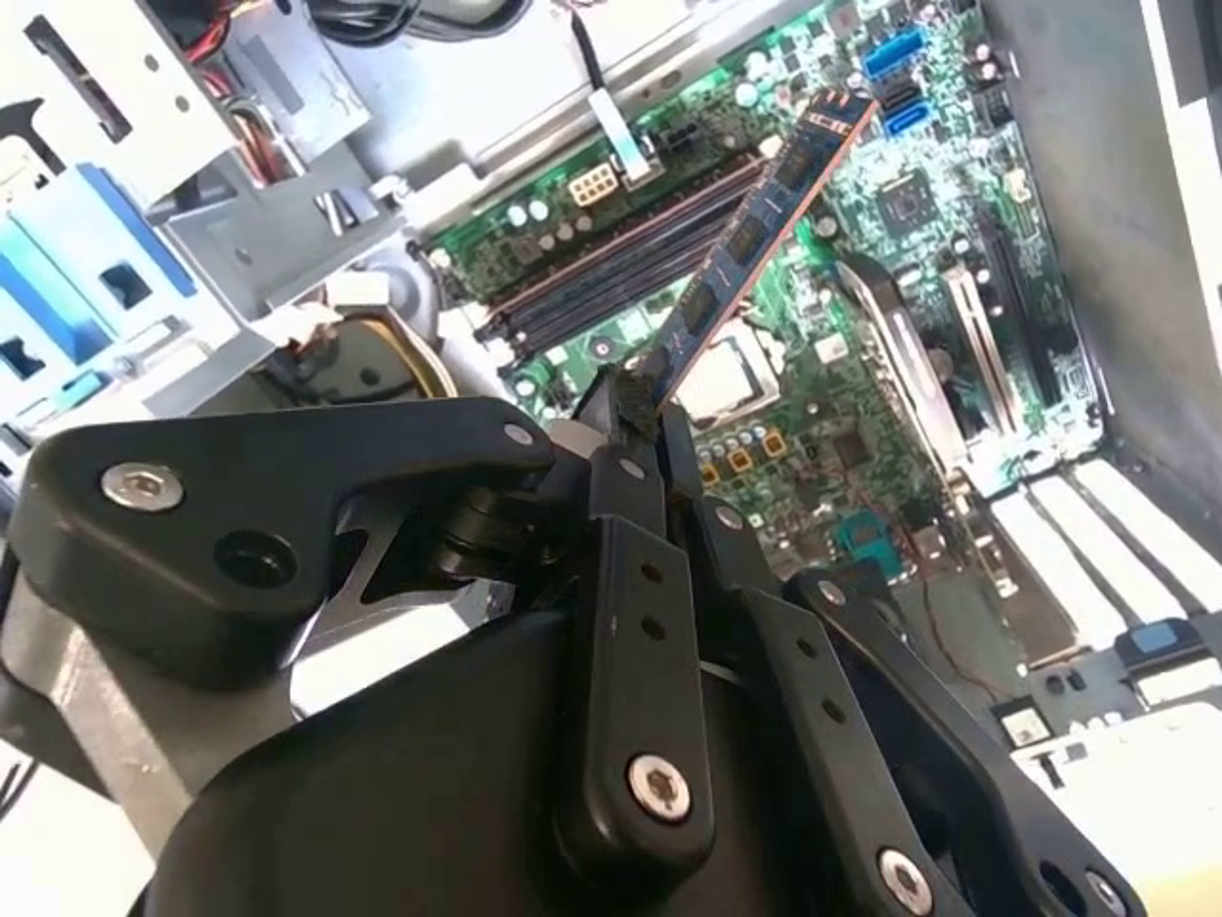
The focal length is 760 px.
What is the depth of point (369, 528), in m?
0.091
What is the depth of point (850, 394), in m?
0.363
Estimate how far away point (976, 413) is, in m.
0.363
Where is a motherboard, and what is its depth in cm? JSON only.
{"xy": [898, 371], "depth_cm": 28.2}
